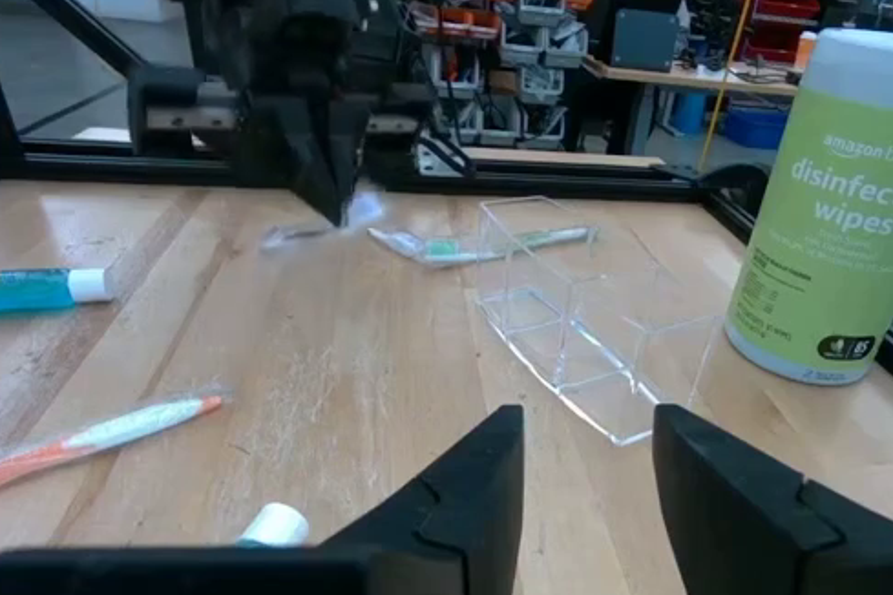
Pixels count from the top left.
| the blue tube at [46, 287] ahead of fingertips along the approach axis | 26.6 centimetres |
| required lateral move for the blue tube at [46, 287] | left |
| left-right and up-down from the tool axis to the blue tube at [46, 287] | left 32.5 centimetres, down 5.4 centimetres |
